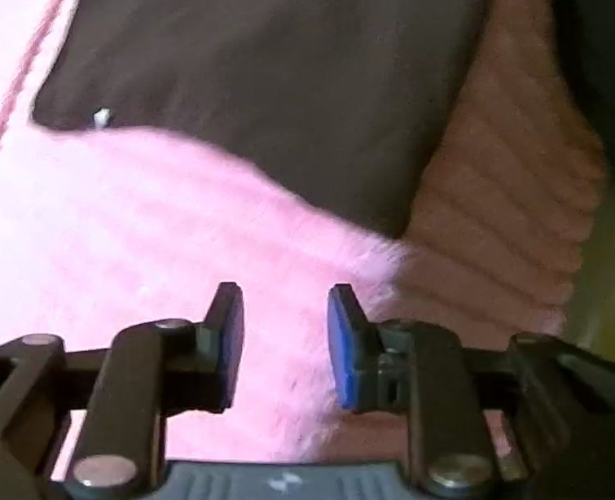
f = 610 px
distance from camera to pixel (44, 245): 0.31 meters
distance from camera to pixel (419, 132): 0.19 meters
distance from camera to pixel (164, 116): 0.27 meters
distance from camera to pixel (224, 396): 0.11 meters
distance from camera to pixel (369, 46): 0.21 meters
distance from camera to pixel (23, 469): 0.06 meters
